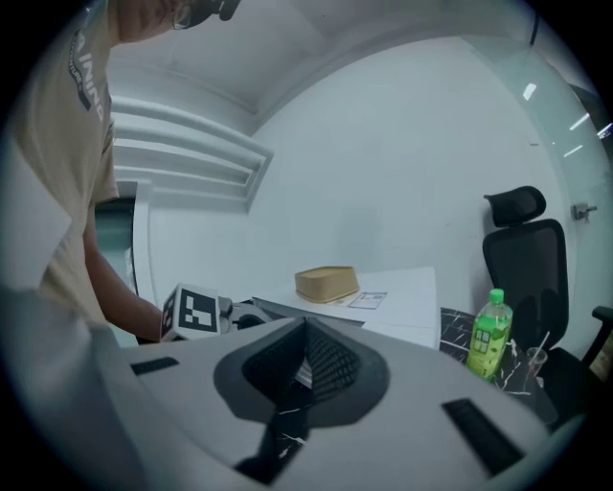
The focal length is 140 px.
Identify whichever of the surface at (177,256) and the surface at (233,297) lies farther from the camera.
A: the surface at (177,256)
B: the surface at (233,297)
B
the surface at (281,246) further than 2000 millimetres from cam
A: Yes
B: No
B
how far behind the surface at (367,139), depth-wise, is the surface at (277,145)?
A: 938 millimetres
B: 428 millimetres
B
